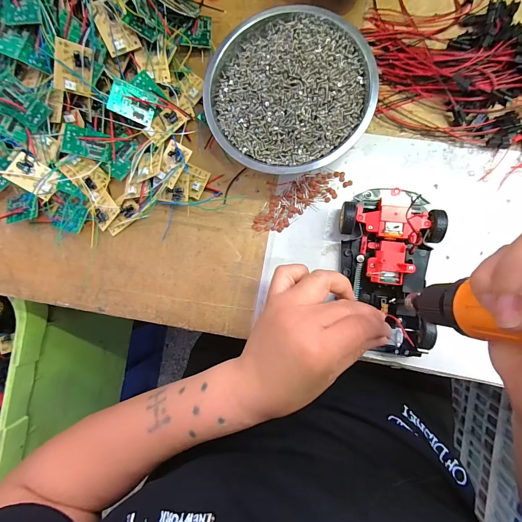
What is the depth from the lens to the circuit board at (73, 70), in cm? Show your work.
Opposite edges: (56, 37), (89, 96)
True size parallel to the image plane ≈ 6.0 cm
Size in the image = √((89 − 56)² + (96 − 37)²) = 68 px
Focal length ≈ 310 px
Distance from the camera = focal length × true size / size in the image = 310 × 6.0 / 68 = 27.4 cm
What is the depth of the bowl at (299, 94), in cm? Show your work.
Opposite edges: (202, 89), (378, 89)
True size parallel to the image plane ≈ 16.1 cm
Size in the image = 378 − 202 = 176 px
Distance from the camera = focal length × true size / size in the image = 310 × 16.1 / 176 = 28.4 cm
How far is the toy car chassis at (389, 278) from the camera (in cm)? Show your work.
Opposite edges: (400, 188), (383, 351)
True size parallel to the image plane ≈ 14.3 cm
Size in the image = √((400 − 383)² + (351 − 188)²) = 164 px
Distance from the camera = focal length × true size / size in the image = 310 × 14.3 / 164 = 27.0 cm
